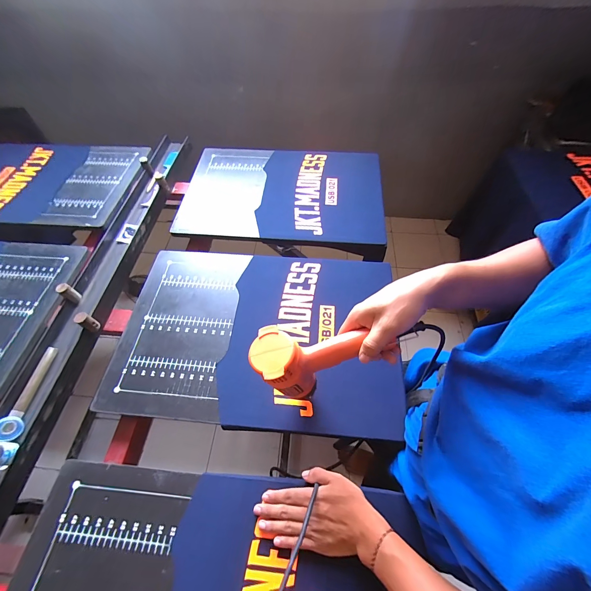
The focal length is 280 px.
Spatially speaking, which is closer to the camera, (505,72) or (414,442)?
(414,442)

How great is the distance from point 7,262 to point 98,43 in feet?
4.034

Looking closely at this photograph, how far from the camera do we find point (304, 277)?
68.6 centimetres

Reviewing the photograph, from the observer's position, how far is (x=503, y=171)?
0.982 m

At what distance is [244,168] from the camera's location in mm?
951

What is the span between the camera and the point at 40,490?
1233 mm

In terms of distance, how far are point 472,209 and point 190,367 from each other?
1195mm

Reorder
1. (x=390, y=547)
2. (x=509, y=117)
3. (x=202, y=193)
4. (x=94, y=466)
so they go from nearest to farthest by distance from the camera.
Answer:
(x=390, y=547) → (x=94, y=466) → (x=202, y=193) → (x=509, y=117)

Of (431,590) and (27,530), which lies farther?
(27,530)

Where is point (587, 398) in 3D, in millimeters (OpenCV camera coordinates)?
(218, 77, 207)

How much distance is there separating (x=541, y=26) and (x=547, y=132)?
54.5 cm

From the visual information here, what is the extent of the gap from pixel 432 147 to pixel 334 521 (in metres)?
1.754

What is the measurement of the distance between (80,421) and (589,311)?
1.901 metres

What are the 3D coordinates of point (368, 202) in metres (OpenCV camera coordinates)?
(0.221, -0.281, 0.837)

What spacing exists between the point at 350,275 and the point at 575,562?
558mm

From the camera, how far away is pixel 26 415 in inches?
20.54

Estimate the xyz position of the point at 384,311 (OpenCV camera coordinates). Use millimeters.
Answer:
(106, 19, 331)

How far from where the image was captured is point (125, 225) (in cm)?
79.4

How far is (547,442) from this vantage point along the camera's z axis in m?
0.232

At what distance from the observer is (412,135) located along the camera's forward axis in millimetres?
1438

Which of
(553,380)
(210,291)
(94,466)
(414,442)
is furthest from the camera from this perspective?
(210,291)

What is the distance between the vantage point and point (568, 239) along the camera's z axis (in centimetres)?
31.7

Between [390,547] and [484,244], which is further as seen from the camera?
[484,244]
